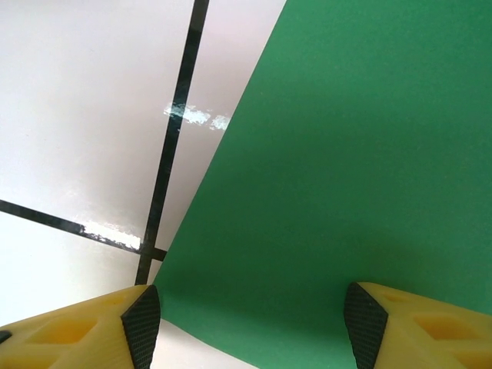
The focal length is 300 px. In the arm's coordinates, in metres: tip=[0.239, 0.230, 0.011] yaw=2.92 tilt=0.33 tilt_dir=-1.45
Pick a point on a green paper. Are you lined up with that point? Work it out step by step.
Green paper: pixel (349, 174)
Where the gripper would land: (253, 294)
Error right in the picture: about 0.028 m
Error up in the picture: about 0.038 m
Picture right, in the arm's axes = (cos(yaw), sin(yaw)) = (cos(2.92), sin(2.92)) = (-0.976, 0.220)
Picture up, in the arm's axes = (-sin(yaw), cos(yaw)) = (-0.220, -0.976)
Move = error right * picture right + error up * picture up = 0.028 * (-0.976, 0.220) + 0.038 * (-0.220, -0.976) = (-0.036, -0.031) m
New position = tip + move = (0.239, 0.230) + (-0.036, -0.031) = (0.203, 0.199) m
Distance to move = sqrt((-0.036)^2 + (-0.031)^2) = 0.048 m
Lined up (within 0.02 m)? 0.048 >= 0.02, so no
